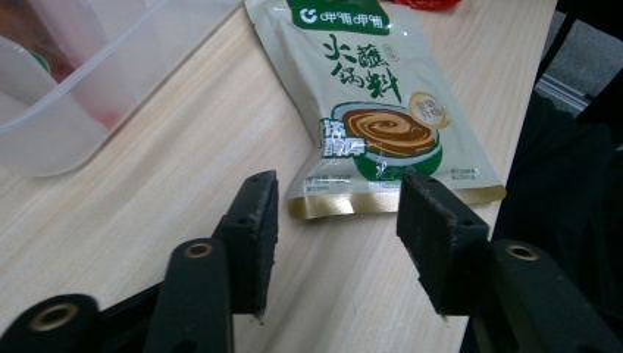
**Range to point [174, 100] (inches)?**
About 7.2 inches.

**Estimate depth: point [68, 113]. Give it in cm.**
About 12.6 centimetres.

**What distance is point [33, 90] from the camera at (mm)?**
About 136 millimetres.

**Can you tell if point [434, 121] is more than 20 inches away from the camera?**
Nope.

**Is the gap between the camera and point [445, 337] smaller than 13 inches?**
Yep.

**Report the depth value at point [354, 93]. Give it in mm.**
About 188 millimetres.

